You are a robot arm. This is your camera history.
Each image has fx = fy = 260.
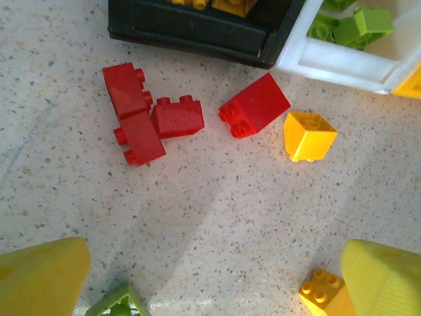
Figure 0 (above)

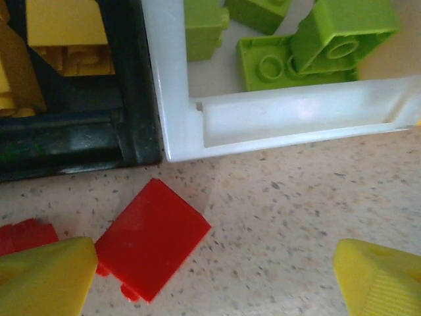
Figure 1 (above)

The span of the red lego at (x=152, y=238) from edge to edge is 3.9 cm.
